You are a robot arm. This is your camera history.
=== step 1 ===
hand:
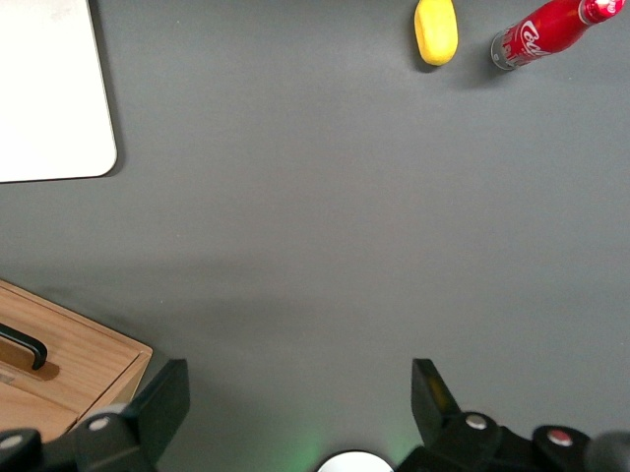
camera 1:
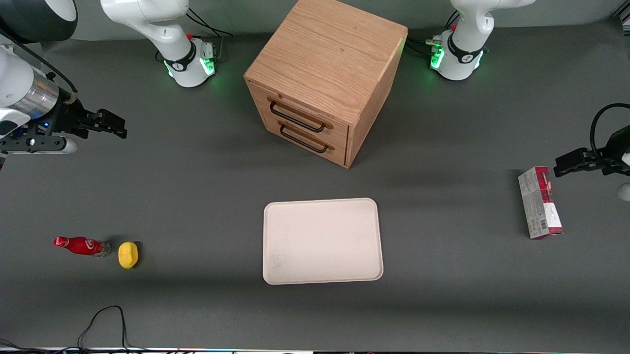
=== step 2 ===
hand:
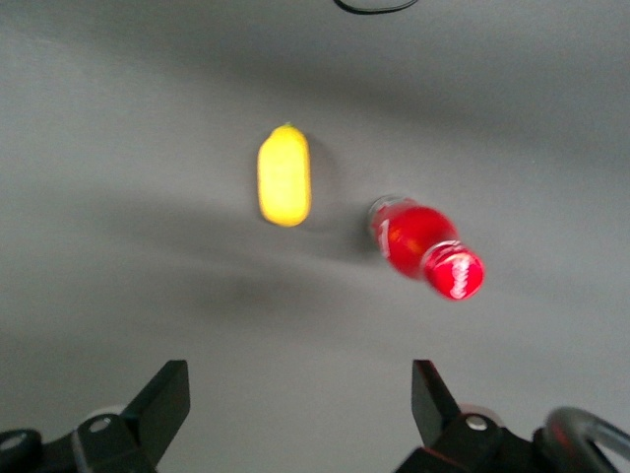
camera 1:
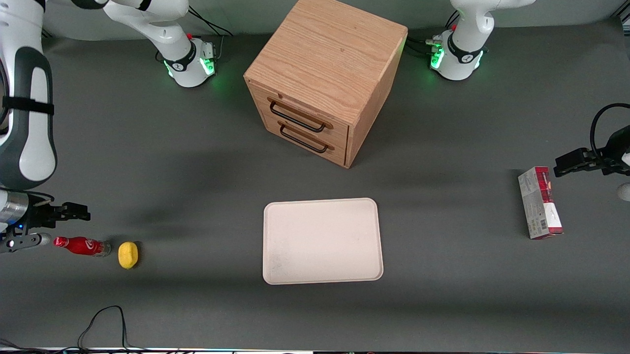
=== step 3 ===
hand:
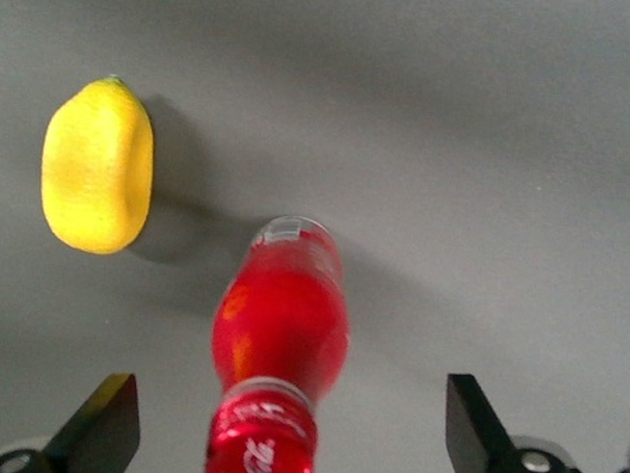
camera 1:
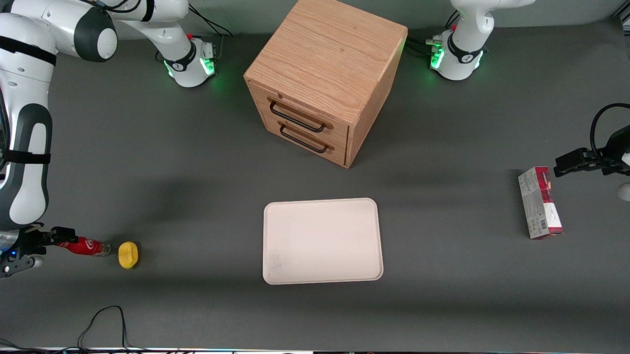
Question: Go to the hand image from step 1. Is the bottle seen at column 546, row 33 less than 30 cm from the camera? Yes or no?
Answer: No.

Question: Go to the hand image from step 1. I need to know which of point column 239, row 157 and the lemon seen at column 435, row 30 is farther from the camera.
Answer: point column 239, row 157

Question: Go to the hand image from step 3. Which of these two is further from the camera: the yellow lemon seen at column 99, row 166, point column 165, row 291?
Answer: point column 165, row 291

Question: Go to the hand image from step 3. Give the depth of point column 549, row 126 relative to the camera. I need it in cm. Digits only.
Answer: 29.1

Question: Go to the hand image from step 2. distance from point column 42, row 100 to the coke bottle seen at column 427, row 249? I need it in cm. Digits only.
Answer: 36.0

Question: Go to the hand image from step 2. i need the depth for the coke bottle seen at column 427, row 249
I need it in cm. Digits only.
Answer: 21.5

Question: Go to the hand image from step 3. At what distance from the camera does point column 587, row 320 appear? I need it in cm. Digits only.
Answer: 31.8

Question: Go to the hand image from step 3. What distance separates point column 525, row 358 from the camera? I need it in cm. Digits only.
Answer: 32.2

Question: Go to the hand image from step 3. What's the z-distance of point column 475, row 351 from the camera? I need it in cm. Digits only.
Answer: 32.1

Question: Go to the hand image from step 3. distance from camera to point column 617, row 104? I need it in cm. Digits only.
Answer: 28.9

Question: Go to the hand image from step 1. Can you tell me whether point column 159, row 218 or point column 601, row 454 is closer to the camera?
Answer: point column 601, row 454

